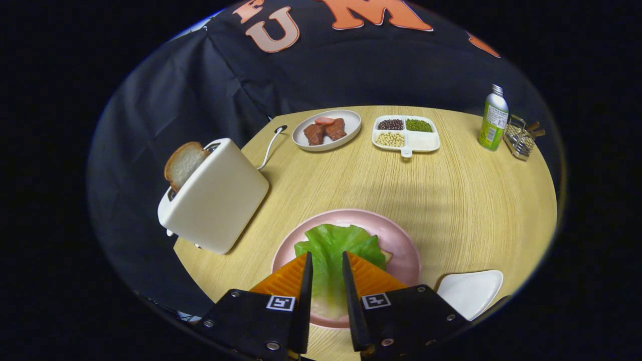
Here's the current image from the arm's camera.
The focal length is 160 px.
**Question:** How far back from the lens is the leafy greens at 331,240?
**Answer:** 20.2 centimeters

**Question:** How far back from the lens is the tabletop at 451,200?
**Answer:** 21.8 centimeters

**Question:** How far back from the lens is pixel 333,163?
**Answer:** 36.8 centimeters

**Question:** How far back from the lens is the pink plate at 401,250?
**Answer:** 18.4 centimeters

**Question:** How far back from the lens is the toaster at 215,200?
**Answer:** 23.9 centimeters

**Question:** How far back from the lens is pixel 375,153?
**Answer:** 34.6 centimeters

